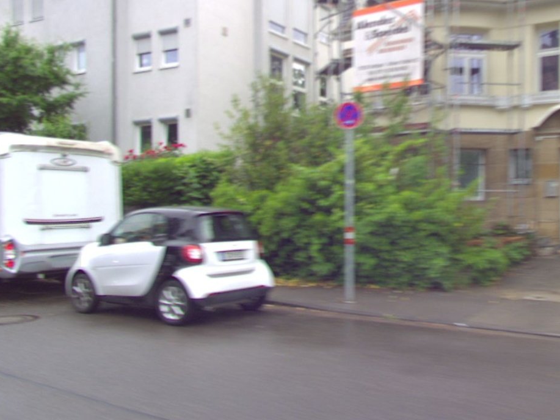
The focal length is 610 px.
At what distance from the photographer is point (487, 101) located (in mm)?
14718

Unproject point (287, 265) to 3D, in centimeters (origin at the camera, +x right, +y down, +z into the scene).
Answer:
(18, 102, 1170)

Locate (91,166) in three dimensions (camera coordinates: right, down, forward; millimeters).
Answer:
(-3340, -754, 11547)

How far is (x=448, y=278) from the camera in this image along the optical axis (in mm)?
9714

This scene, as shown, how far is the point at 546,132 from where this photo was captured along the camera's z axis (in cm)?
1409

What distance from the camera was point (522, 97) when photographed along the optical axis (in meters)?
14.6

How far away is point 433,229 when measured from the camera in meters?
9.85

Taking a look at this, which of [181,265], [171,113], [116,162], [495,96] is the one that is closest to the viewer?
[181,265]

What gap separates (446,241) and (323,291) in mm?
2290

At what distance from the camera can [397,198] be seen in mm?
10056

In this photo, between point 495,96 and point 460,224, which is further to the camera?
point 495,96

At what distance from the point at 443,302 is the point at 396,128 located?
4706 millimetres

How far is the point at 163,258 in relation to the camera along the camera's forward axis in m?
8.11

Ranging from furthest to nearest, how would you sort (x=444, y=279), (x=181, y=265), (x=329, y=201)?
(x=329, y=201)
(x=444, y=279)
(x=181, y=265)

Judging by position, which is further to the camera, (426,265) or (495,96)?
(495,96)

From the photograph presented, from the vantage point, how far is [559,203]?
46.1 feet

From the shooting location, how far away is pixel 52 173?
10936mm

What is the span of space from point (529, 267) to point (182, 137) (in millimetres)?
12161

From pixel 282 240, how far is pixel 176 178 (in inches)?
161

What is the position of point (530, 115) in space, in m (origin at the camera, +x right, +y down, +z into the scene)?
(6.28, -2.32, 14.57)

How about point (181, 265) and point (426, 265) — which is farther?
point (426, 265)

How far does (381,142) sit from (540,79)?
5.06 m

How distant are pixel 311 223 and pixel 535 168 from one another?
6829mm
